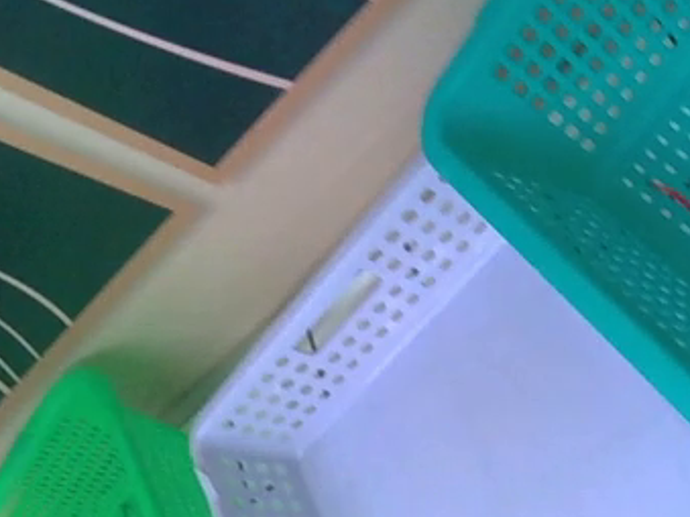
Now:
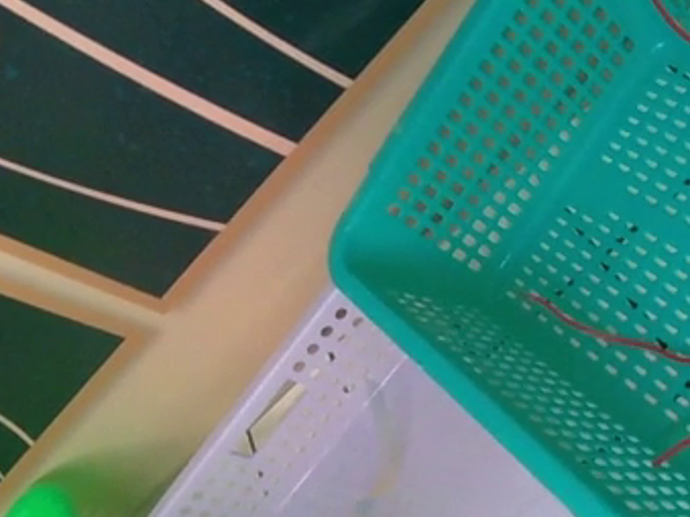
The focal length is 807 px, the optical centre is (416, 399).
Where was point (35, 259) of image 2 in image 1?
[74, 115]
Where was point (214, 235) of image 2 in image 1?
[279, 93]
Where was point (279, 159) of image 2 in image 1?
[361, 2]
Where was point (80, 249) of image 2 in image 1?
[125, 104]
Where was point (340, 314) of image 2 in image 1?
[427, 197]
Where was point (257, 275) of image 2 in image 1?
[325, 144]
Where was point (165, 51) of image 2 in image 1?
out of view
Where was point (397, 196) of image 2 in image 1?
[509, 55]
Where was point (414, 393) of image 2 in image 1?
[503, 292]
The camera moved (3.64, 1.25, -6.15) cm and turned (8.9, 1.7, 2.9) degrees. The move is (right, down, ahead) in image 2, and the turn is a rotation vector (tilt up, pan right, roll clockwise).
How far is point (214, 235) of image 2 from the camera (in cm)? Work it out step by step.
Match in image 1: (279, 93)
Lens distortion: small
Corrected for the turn = (279, 93) rotated by (-8.9, -1.7, -2.9) degrees = (249, 236)
Parallax in x = 249 − 214 = 35 px
Pixels from centre = 249 − 416 = -167 px
Depth = (focal length × move right − pixels from centre × move ahead) / parallax = (807 × 3.64 − (-167) × (-6.15)) / 35 = (2937.48 − 1027.05) / 35 = 1910.43 / 35 = 54.6 cm
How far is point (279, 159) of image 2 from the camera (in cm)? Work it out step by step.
Match in image 1: (361, 2)
Lens distortion: small
Corrected for the turn = (361, 2) rotated by (-8.9, -1.7, -2.9) degrees = (325, 150)
Parallax in x = 325 − 279 = 46 px
Pixels from centre = 325 − 416 = -91 px
Depth = (focal length × move right − pixels from centre × move ahead) / parallax = (807 × 3.64 − (-91) × (-6.15)) / 46 = (2937.48 − 559.65) / 46 = 2377.83 / 46 = 51.7 cm
